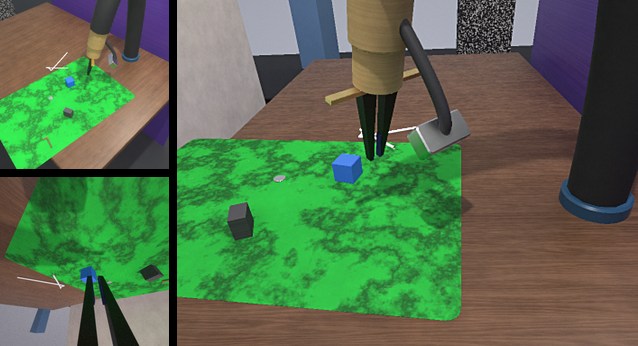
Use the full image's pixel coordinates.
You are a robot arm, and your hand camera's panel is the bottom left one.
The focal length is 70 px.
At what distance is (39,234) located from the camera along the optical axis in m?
0.13

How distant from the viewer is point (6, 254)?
6.75 inches

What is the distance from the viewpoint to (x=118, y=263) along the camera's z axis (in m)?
0.20

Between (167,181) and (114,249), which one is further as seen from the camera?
(114,249)

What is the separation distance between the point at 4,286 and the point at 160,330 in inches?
31.11

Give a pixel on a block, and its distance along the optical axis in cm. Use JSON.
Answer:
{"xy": [87, 272], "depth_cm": 19.2}

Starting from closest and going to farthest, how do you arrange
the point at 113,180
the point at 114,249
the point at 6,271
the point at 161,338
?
the point at 113,180, the point at 114,249, the point at 6,271, the point at 161,338

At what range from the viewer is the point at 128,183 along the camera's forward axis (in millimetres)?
85

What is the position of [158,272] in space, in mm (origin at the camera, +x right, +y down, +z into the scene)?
(183, 28, 177)

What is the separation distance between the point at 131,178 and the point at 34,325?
2778 millimetres

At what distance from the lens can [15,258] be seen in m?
0.18

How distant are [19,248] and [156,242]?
28.9 cm

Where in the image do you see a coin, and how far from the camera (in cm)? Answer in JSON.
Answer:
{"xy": [109, 282], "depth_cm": 27.3}

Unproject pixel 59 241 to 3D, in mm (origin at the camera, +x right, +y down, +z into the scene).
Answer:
(-50, -40, 144)

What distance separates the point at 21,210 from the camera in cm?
10.6

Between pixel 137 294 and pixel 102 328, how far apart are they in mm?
425

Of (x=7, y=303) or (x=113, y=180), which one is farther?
(x=7, y=303)

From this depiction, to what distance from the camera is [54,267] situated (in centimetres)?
20.8

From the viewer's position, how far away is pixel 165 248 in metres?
0.16
